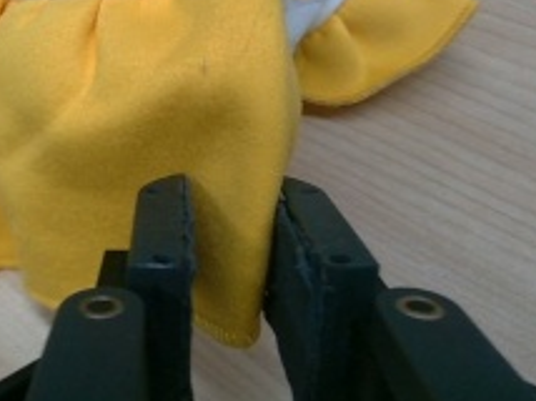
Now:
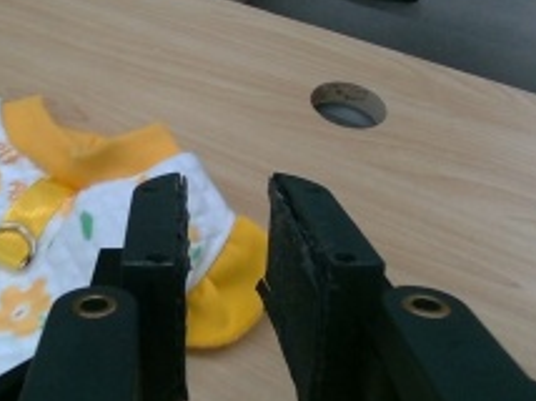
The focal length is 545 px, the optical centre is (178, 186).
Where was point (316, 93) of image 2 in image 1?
out of view
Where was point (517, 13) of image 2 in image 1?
out of view
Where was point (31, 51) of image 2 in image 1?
out of view
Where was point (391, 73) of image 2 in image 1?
out of view
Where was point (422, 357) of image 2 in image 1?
on the gripper
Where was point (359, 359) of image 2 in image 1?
on the gripper
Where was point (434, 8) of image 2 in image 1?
out of view
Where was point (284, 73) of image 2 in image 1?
out of view
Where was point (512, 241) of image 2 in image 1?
out of view
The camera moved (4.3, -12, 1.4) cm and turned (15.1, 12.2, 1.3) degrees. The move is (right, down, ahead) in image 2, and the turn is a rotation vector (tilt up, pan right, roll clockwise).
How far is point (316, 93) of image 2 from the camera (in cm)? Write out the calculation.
Same point in image 1: out of view, so can't triangulate
Estimated depth ≈ 35.5 cm
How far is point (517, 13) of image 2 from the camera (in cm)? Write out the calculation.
Same point in image 1: out of view, so can't triangulate
Estimated depth ≈ 156.4 cm
